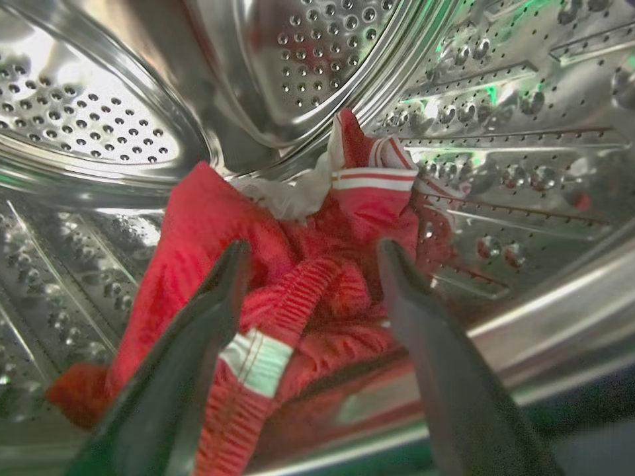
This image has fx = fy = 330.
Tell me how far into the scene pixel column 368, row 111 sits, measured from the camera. Roughly 0.329 meters from the viewpoint.
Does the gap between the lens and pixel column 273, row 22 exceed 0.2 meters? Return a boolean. true
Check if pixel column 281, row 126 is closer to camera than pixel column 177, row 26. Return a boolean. false
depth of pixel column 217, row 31 Close to 0.273 meters.
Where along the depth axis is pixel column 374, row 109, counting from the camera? The depth is 0.324 meters.
